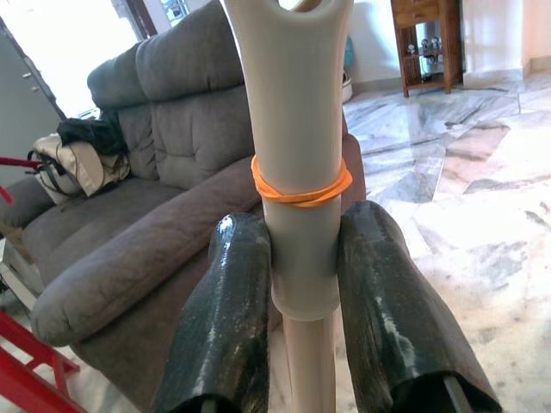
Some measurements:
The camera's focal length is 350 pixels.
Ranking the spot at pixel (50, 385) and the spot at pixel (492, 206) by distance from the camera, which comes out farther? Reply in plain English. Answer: That would be the spot at pixel (492, 206).
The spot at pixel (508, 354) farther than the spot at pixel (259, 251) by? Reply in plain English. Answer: About 72.1cm further away.
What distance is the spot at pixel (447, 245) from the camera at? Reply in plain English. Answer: Close to 114.2cm.
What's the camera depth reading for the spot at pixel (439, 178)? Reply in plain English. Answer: I'd estimate 147.5cm.
